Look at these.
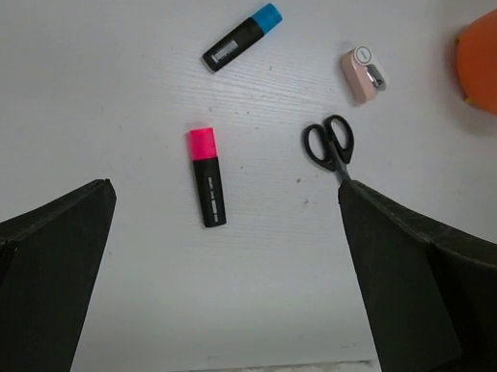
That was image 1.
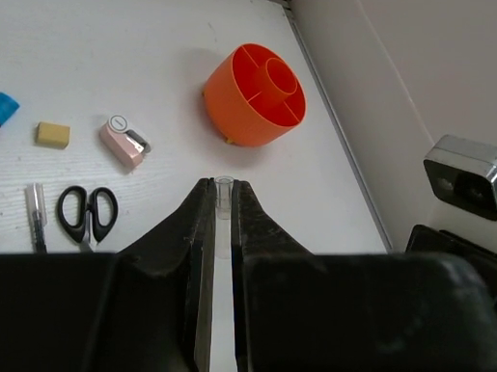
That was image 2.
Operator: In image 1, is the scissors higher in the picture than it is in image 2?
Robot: Yes
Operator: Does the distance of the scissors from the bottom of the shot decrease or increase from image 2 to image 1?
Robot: Increase
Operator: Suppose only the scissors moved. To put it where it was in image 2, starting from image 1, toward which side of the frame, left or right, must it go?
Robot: Left
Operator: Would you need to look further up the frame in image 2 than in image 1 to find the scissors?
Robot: No
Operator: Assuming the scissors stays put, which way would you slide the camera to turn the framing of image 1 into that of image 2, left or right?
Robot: Right
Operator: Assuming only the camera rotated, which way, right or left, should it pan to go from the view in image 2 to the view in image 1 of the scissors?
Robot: Left
